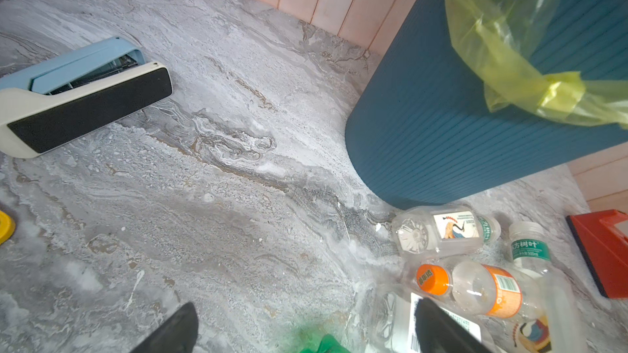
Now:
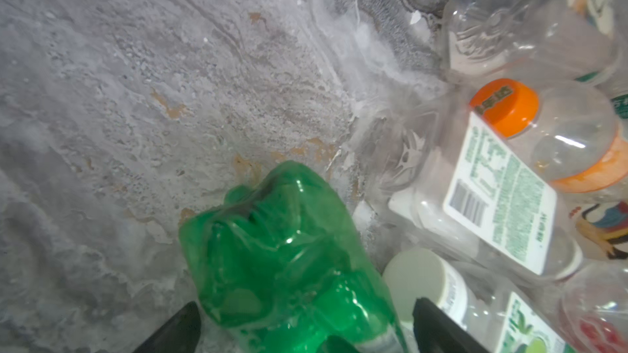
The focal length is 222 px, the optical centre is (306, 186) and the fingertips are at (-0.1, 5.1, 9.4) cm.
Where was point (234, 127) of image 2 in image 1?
[298, 314]
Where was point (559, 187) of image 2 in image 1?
[489, 317]
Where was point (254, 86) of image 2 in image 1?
[305, 290]
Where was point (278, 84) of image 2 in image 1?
[316, 285]
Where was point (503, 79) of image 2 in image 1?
[427, 265]
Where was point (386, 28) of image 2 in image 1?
[364, 238]
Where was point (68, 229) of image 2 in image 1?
out of view
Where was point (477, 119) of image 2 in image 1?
[416, 293]
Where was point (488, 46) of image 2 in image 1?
[417, 245]
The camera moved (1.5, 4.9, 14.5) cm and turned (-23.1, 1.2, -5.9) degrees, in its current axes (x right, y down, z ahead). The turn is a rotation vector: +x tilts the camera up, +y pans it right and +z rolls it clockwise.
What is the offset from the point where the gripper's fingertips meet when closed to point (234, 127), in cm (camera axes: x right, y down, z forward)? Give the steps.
In image 1: (298, 314)
Lens distortion: small, but non-square pixels can throw off triangulation
Estimated depth ≈ 10.9 cm
Right of the camera ≈ -3.5 cm
Down from the camera ≈ -2.7 cm
Offset = (right, down, depth) − fingertips = (-3.5, -2.7, 10.9) − (-0.1, 5.1, 9.4) = (-3.4, -7.8, 1.5) cm
Is that point where the fingertips would close? no
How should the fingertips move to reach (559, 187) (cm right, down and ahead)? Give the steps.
In image 1: (489, 317)
Lens distortion: small
Without the rotation = (489, 317) rotated by (23.1, -1.2, 5.9) degrees = (448, 228)
Shift in x = 448 − 559 = -111 px
Pixels from centre = 448 − 306 = 142 px
Depth = (focal length × move right − pixels from centre × move ahead) / shift = (222 × 1.5 − 142 × 14.5) / (-111) = (333 − 2059) / (-111) = -1726 / (-111) = 15.5 cm
Right of the camera = (x − centre x) × depth / focal length = (559 − 306) × 15.5 / 222 = 17.7 cm
Down from the camera = (y − centre y) × depth / focal length = (187 − 186) × 15.5 / 222 = 0.1 cm
Offset = (right, down, depth) − fingertips = (17.7, 0.1, 15.5) − (-0.1, 5.1, 9.4) = (17.8, -5.0, 6.1) cm
Is that point where the fingertips would close? no
